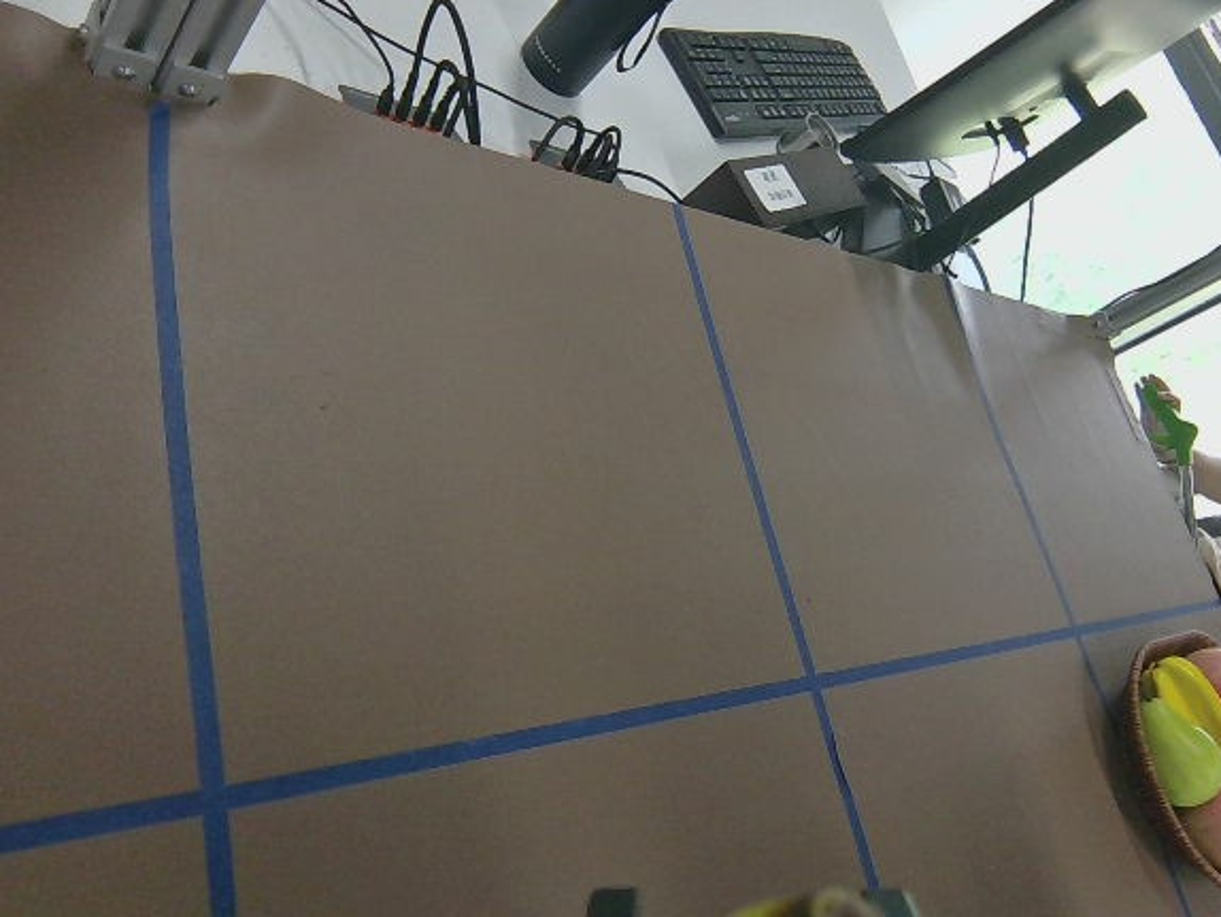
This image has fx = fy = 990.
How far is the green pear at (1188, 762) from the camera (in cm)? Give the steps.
Real size: about 7.8 cm
Endpoints: (1174, 712), (1200, 802)
Size in pixels = sqrt((1200 - 1174)^2 + (802 - 712)^2) = 94 px
Depth = focal length * real size / size in pixels = 990 * 7.8 / 94 = 82.1 cm
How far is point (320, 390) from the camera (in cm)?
52.8
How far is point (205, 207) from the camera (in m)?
0.529
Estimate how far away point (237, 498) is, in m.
0.472
